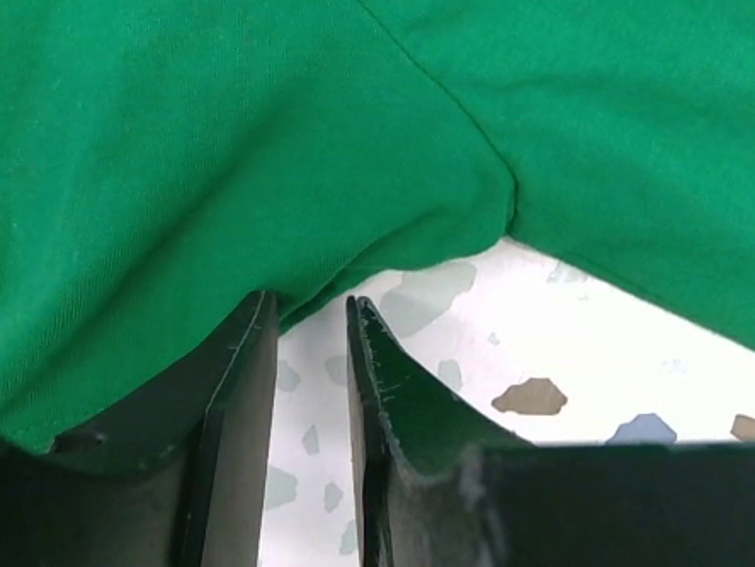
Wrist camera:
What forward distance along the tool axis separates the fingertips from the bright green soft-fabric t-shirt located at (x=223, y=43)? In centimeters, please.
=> 4.2 centimeters
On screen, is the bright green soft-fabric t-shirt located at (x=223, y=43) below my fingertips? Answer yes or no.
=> no
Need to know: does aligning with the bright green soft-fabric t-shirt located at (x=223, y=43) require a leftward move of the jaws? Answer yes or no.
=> yes
